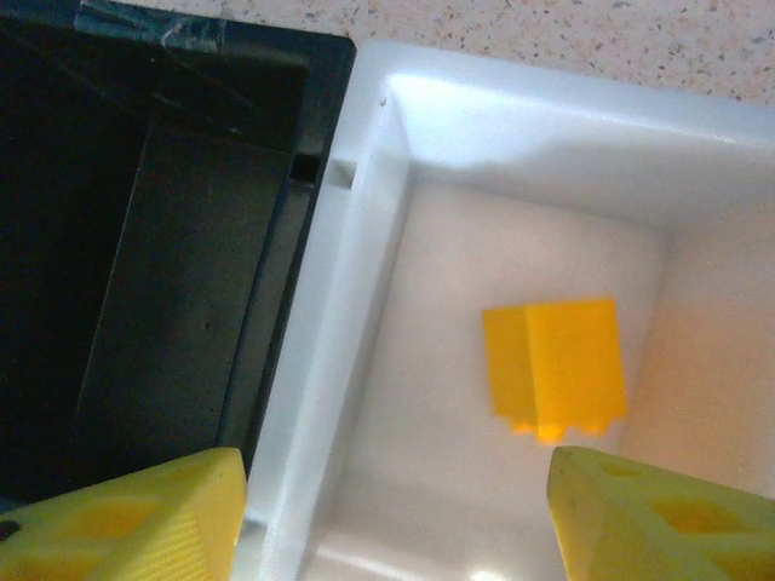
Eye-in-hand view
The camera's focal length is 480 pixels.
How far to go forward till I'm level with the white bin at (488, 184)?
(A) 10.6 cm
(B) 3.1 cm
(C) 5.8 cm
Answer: A
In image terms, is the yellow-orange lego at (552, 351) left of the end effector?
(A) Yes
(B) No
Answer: B
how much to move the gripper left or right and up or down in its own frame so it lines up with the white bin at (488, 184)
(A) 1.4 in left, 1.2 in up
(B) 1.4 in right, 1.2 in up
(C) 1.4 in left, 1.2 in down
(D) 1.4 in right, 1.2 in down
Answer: B
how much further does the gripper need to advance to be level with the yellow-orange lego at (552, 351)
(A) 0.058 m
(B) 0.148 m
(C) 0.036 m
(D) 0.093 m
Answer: A
